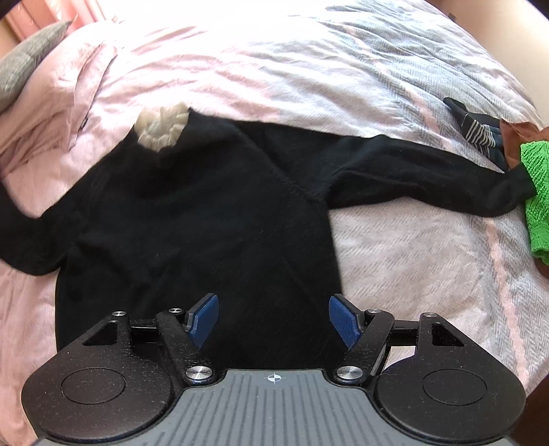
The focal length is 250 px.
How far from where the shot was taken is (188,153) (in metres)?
0.36

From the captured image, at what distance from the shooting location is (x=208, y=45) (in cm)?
47.9

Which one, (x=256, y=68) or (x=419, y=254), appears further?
(x=256, y=68)

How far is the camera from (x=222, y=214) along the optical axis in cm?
32.2

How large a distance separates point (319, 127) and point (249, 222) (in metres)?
0.19

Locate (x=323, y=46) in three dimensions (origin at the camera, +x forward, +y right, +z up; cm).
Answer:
(43.5, 11.6, 40.8)

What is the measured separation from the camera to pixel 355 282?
0.27m

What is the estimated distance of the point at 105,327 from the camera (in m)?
0.07

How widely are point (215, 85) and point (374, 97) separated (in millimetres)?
292

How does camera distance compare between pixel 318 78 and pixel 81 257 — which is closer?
pixel 81 257

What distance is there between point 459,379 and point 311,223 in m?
0.26

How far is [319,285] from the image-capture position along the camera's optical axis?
0.27m

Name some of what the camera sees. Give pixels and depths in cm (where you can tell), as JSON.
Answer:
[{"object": "green cloth", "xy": [539, 192]}, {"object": "striped garment", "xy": [480, 129]}, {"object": "black sweater", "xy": [206, 213], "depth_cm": 32.7}, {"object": "pink bedcover", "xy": [213, 72], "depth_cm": 43.6}]

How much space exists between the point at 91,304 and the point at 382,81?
2.039 ft

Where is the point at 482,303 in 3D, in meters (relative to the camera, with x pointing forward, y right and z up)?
(0.239, 0.282, -0.092)

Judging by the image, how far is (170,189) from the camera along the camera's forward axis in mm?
355

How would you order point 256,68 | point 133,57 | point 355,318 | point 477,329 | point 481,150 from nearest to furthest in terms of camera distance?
1. point 355,318
2. point 477,329
3. point 481,150
4. point 256,68
5. point 133,57

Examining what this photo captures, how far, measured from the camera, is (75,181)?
39.2cm
